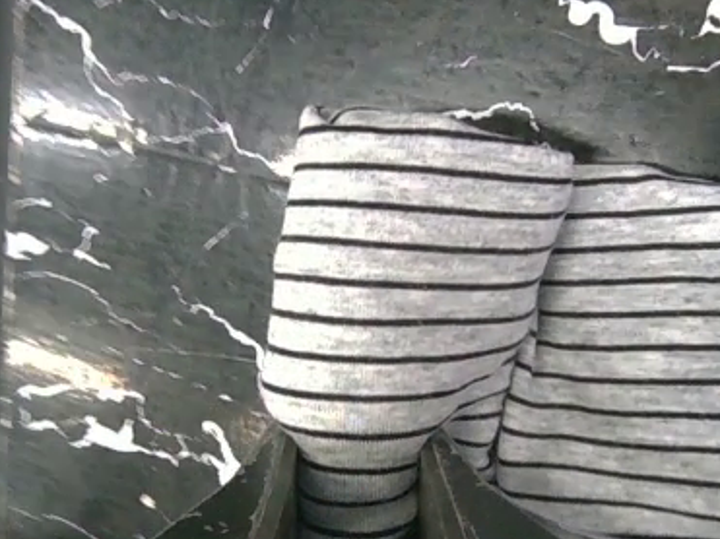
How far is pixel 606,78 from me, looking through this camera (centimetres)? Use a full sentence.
Looking through the camera, pixel 606,78 is about 14.4 cm away.
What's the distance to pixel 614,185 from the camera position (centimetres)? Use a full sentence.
Pixel 614,185 sits 14.0 cm from the camera.
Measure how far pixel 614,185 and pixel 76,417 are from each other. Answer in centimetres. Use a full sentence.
Pixel 614,185 and pixel 76,417 sit about 15.3 cm from each other.
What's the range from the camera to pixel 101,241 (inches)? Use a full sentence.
The distance between the lens and pixel 101,241 is 7.7 in.
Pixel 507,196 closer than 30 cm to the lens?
yes
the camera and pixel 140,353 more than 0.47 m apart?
no
